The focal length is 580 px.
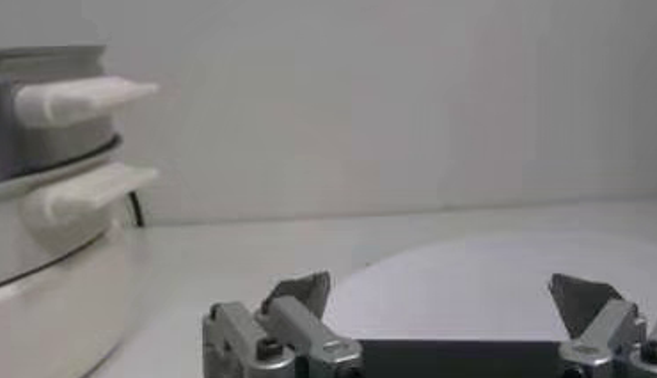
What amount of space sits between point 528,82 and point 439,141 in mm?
124

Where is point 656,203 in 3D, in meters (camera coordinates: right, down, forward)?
(0.389, 0.018, 0.644)

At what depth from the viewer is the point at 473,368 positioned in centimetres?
15.4

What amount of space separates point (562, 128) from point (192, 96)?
436mm

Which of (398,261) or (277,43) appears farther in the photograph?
(277,43)

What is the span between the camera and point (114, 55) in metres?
0.70

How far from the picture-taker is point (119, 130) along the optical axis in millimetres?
729

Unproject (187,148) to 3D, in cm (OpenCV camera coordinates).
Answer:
(-16.5, -5.0, 72.3)

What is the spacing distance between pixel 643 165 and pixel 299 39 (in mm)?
435

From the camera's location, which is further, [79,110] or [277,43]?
[277,43]

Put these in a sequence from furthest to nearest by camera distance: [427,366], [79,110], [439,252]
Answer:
[439,252]
[79,110]
[427,366]

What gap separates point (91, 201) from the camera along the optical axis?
14.92 inches

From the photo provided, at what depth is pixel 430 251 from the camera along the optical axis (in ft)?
1.70

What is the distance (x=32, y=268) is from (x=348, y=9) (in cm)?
41.1

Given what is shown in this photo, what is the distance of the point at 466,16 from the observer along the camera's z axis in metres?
0.63

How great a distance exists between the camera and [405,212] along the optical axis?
706 mm

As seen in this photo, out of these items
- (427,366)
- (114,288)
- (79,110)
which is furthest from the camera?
(114,288)

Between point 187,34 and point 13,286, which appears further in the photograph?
point 187,34

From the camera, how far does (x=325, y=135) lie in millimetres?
694

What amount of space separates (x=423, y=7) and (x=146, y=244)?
1.351 feet

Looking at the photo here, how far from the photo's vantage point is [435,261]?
20.01 inches

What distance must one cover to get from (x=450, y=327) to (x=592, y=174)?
0.34 metres

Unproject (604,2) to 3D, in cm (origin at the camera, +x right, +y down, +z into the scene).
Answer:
(31.0, -20.9, 60.3)
